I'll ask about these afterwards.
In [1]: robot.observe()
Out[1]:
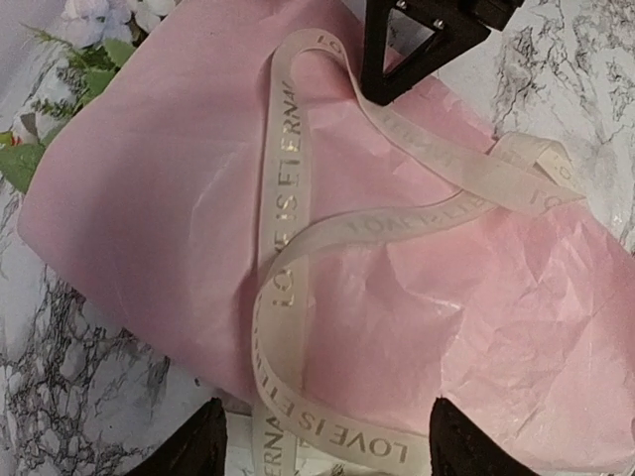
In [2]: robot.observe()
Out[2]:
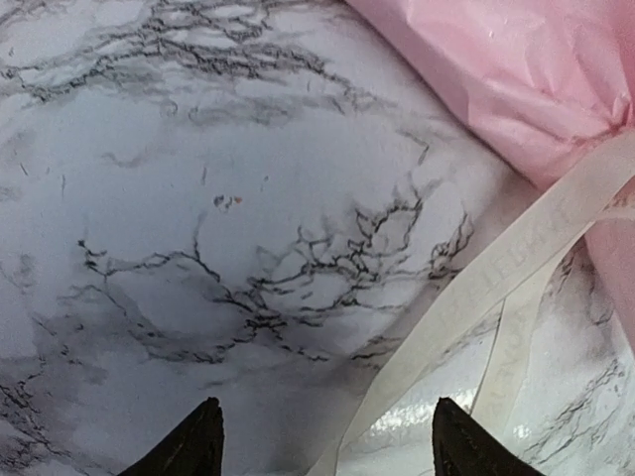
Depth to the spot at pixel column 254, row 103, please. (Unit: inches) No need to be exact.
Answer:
Somewhere near 5 inches.
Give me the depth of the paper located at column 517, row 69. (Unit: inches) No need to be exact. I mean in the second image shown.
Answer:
Approximately 5 inches.
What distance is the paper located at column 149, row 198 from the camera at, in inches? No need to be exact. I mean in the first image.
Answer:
About 5 inches.
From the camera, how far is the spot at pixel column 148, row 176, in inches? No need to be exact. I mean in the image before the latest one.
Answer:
Roughly 5 inches.
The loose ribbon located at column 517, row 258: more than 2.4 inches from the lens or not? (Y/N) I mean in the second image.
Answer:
Y
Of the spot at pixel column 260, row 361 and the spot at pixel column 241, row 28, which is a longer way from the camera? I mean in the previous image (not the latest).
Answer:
The spot at pixel column 241, row 28, by depth.
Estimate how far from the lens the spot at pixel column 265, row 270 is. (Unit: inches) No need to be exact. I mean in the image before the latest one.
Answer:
It's roughly 6 inches from the lens.
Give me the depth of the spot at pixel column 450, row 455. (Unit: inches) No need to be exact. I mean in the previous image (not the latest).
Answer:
It's 3 inches away.
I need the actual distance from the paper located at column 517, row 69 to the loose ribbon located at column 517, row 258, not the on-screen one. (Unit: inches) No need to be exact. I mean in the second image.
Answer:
approx 3 inches
